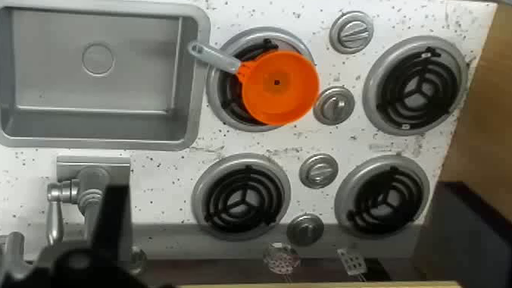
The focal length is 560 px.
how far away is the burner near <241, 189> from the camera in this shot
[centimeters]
~72.8 centimeters
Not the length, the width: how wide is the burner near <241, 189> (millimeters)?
~130 millimeters
